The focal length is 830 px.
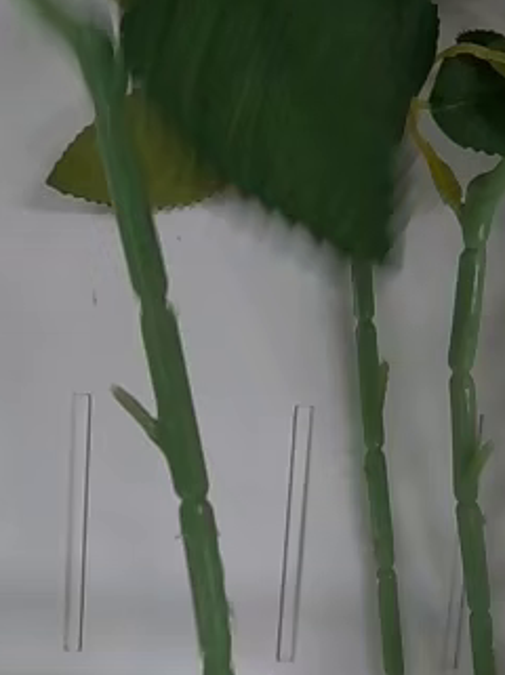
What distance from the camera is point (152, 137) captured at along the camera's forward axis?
20.6 centimetres

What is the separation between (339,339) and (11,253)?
0.089 m

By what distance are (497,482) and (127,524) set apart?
10.1 centimetres

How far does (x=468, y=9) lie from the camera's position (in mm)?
216

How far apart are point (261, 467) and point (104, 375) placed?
49mm

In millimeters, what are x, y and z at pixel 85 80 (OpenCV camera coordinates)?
(-43, -65, 208)

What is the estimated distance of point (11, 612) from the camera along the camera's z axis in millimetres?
223

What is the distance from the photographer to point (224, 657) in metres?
0.227

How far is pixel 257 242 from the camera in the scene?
0.714ft

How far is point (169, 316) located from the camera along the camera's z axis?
0.217 m

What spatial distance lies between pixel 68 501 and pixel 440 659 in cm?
11.3

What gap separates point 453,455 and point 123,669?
109mm

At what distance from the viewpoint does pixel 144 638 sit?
22.6 centimetres

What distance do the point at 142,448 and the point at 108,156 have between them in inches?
3.04

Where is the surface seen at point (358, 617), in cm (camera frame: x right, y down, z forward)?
(2.9, 7.8, 23.0)

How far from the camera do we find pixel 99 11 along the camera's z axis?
0.207m

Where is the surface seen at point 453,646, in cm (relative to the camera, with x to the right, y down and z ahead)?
(5.6, 8.6, 23.4)

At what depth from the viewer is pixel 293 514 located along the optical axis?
22.6 cm
